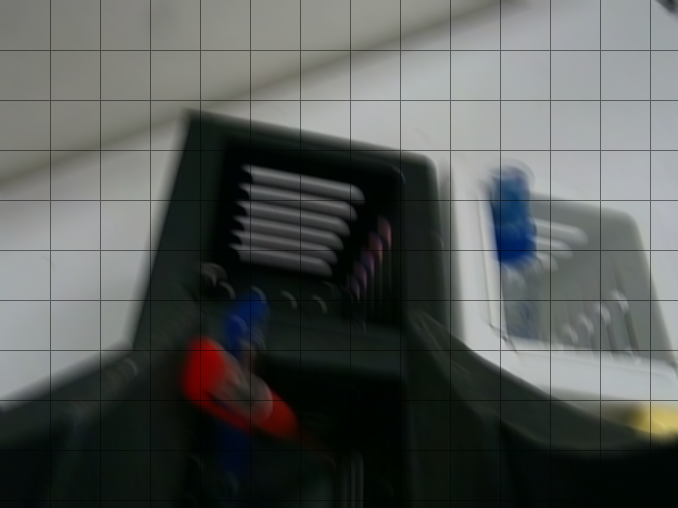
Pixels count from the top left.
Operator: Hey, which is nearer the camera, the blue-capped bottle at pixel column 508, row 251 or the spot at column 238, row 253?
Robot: blue-capped bottle at pixel column 508, row 251
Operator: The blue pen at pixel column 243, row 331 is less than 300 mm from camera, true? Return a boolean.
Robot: True
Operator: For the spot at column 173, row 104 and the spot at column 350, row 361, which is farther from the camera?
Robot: spot at column 173, row 104
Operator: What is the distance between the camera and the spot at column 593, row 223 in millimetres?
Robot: 261
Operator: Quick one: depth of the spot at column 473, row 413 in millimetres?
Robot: 83
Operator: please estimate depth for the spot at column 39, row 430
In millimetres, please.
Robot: 69
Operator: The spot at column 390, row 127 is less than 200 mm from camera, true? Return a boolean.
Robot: False
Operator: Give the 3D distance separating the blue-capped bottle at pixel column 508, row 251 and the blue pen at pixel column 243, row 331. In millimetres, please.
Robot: 128
